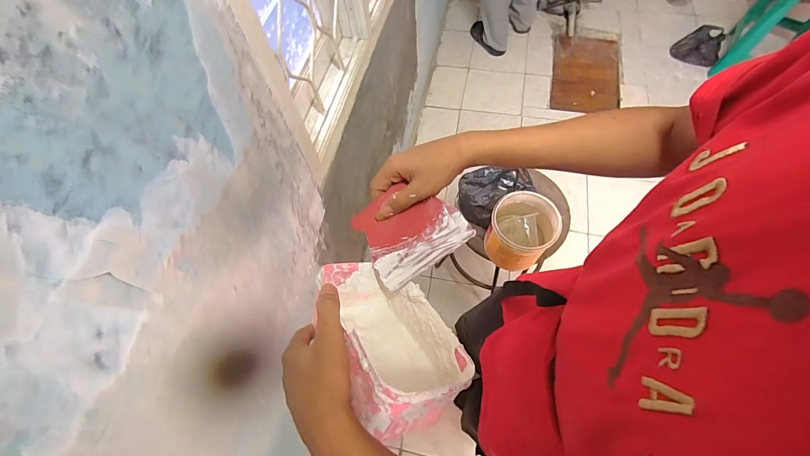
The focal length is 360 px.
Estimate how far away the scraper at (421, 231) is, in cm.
43.9
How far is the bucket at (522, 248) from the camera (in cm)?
88.6
